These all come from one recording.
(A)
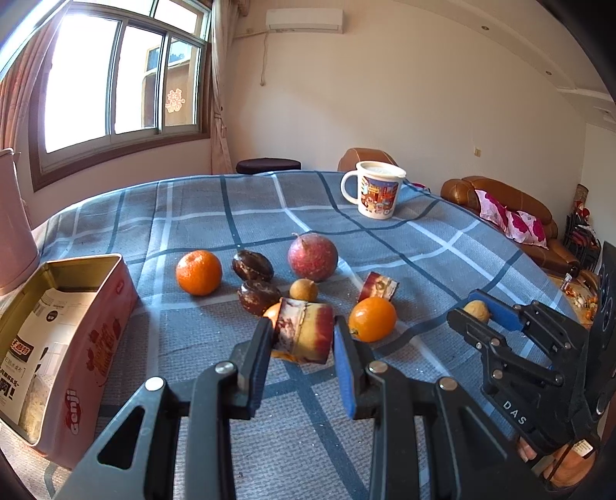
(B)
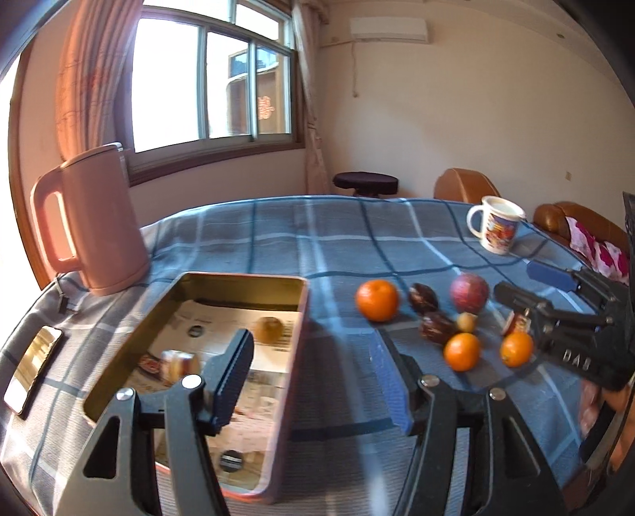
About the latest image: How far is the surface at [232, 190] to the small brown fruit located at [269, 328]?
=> around 147.2 centimetres
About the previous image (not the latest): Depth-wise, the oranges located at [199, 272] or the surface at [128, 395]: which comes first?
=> the surface at [128, 395]
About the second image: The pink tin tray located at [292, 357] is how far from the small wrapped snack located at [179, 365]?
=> around 9.1 centimetres
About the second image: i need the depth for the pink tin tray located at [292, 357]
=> around 15.3 centimetres
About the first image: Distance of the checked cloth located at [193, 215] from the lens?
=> around 35.2 centimetres
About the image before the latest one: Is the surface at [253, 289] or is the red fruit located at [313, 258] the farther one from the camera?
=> the red fruit located at [313, 258]
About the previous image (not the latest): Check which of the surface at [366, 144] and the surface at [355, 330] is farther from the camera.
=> the surface at [366, 144]
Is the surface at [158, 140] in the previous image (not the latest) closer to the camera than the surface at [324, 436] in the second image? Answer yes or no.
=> no
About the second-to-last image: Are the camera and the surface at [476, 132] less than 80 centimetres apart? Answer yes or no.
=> no
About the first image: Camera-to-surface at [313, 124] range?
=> around 212.0 centimetres
